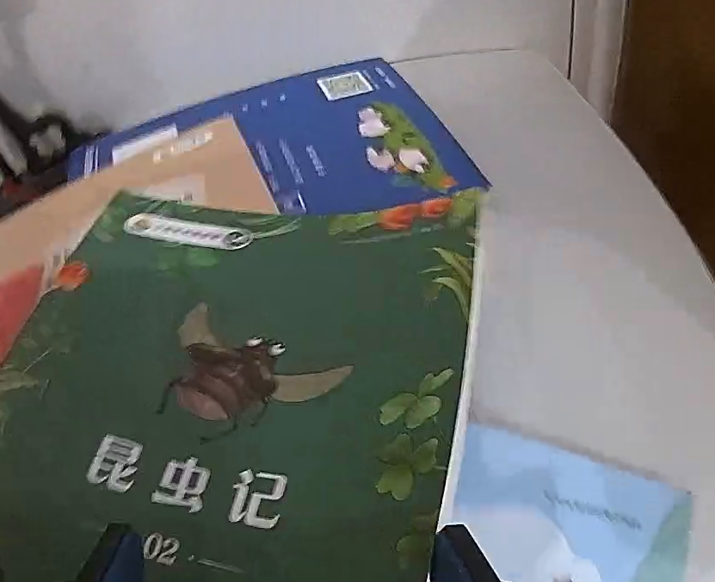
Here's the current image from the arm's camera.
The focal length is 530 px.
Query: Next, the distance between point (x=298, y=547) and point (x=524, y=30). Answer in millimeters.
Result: 369 millimeters
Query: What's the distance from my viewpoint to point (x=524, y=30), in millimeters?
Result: 343 millimeters
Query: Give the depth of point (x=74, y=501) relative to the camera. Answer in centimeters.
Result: 12.3 centimeters
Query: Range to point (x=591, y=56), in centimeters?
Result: 36.0 centimeters
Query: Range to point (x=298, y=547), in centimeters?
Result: 11.6 centimeters
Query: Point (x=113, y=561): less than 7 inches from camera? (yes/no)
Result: yes
